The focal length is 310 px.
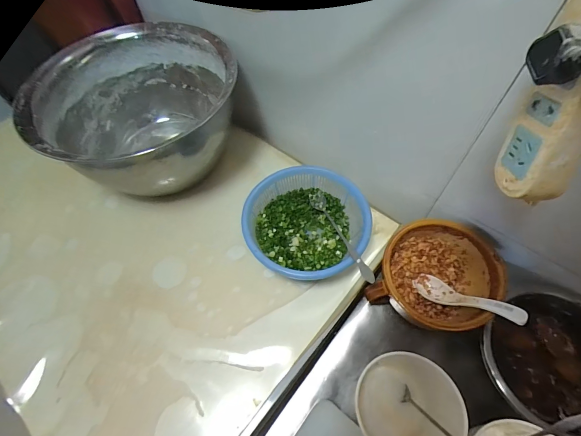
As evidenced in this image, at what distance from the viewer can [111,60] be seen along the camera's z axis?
546 millimetres

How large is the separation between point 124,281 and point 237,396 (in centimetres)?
24.0

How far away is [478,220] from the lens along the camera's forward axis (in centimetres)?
43.2

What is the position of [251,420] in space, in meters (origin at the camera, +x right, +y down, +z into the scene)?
(-0.046, 0.242, 0.370)

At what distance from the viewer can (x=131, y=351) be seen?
0.417 metres

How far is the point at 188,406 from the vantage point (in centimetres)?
38.0

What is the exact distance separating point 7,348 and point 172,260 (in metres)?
0.239

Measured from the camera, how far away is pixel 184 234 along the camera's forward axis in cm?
50.4

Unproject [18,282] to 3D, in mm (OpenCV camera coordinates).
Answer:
(-404, 96, 466)

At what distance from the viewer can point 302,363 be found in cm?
41.3

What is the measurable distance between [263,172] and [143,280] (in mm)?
265

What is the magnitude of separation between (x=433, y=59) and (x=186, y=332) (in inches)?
20.67

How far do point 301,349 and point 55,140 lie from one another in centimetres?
47.1

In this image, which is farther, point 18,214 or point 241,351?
point 18,214

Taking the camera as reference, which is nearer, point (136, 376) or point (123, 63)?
point (136, 376)

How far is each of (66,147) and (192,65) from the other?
0.255m

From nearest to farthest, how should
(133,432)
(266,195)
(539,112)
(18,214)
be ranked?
(539,112) < (133,432) < (266,195) < (18,214)

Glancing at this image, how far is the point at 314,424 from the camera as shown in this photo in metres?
0.401

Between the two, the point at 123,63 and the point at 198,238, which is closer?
the point at 198,238

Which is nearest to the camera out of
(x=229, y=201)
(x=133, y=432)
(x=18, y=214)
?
(x=133, y=432)

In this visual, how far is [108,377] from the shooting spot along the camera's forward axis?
0.402 meters

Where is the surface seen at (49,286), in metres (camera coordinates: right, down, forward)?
(-0.373, 0.106, 0.484)

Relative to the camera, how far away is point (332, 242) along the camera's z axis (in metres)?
0.469
